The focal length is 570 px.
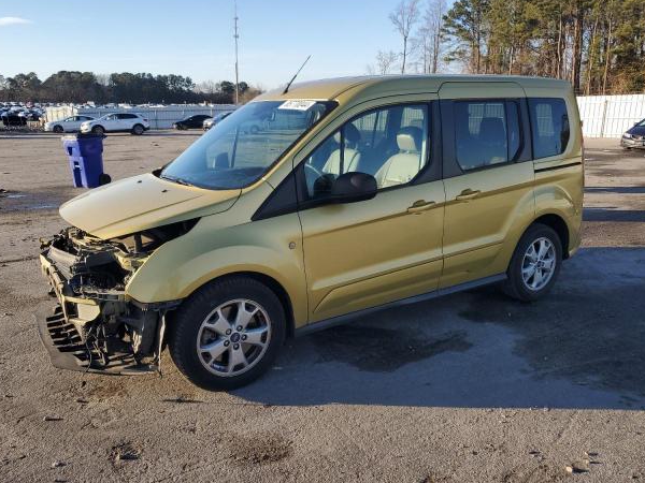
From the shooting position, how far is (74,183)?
12081 mm

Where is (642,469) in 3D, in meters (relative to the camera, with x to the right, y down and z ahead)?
(1.68, 1.20, 3.04)

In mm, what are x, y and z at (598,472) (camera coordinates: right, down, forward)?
(1443, 1213, 3024)

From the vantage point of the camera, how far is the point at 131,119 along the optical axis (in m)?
42.7

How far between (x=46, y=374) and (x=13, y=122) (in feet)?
174

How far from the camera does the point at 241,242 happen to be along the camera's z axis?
366cm

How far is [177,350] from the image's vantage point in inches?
142

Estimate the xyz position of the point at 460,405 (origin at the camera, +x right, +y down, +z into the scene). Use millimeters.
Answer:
(888, 1055, 3703)

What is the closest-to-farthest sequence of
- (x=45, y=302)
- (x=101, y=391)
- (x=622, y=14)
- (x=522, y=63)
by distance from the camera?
(x=101, y=391) < (x=45, y=302) < (x=622, y=14) < (x=522, y=63)

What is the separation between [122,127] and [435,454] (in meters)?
43.2

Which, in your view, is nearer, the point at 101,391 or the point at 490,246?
the point at 101,391

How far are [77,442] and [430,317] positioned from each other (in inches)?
122

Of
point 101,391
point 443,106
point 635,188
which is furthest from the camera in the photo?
point 635,188

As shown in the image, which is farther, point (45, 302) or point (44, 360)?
point (45, 302)

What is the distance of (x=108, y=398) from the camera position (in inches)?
149

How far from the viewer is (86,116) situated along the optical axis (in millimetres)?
46329

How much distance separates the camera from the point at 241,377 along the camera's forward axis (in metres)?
3.85

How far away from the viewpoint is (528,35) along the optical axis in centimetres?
5468

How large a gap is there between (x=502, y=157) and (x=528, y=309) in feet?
4.79

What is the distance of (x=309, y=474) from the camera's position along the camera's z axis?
3005 millimetres

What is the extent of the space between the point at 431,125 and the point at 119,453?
127 inches

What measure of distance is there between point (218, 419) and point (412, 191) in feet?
7.14

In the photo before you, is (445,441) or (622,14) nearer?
(445,441)
